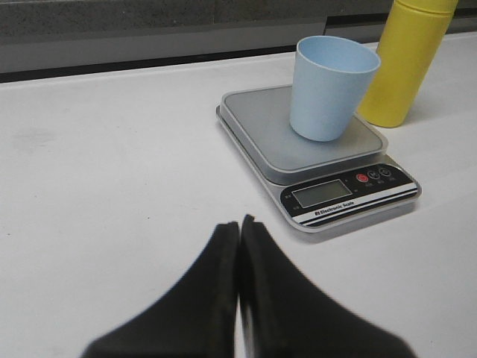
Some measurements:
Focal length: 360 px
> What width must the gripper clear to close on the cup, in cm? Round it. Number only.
7
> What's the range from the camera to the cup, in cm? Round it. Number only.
31
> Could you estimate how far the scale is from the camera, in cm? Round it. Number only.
35
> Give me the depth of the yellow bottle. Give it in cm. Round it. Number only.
39
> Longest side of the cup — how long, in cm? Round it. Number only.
10
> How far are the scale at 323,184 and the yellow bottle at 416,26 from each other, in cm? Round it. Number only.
20
